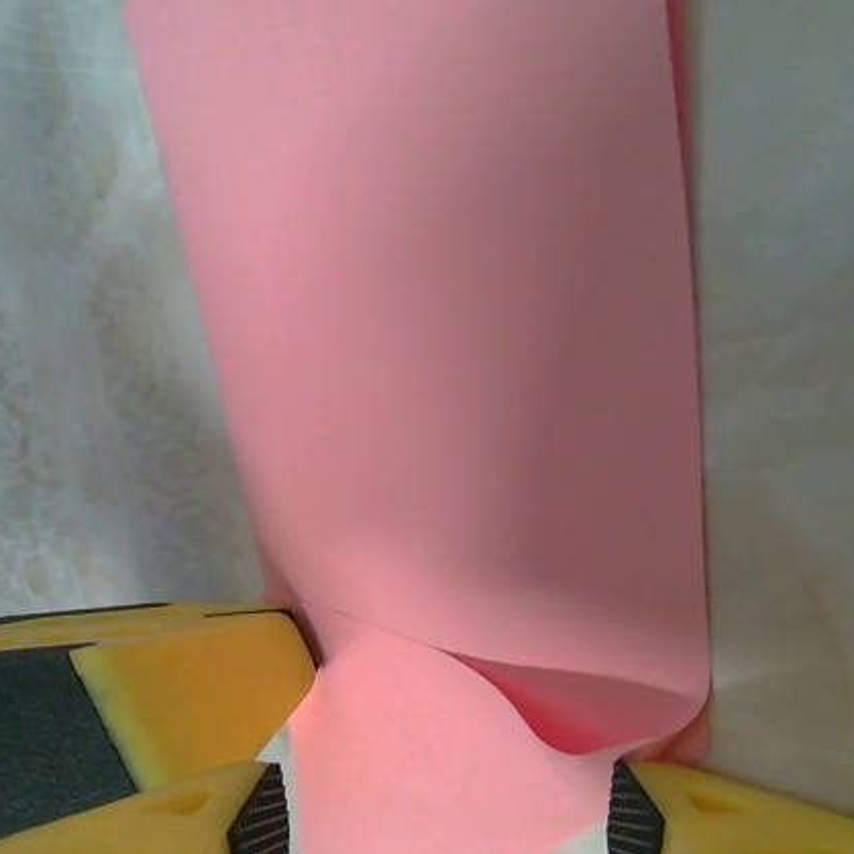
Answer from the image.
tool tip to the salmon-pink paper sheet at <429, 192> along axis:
1.4 in.
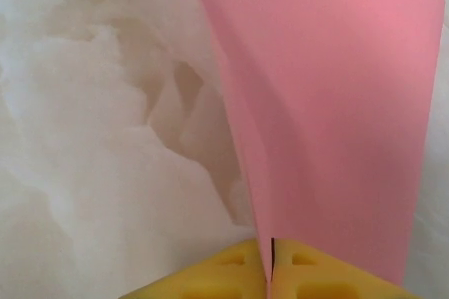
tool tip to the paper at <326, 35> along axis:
2.3 in.
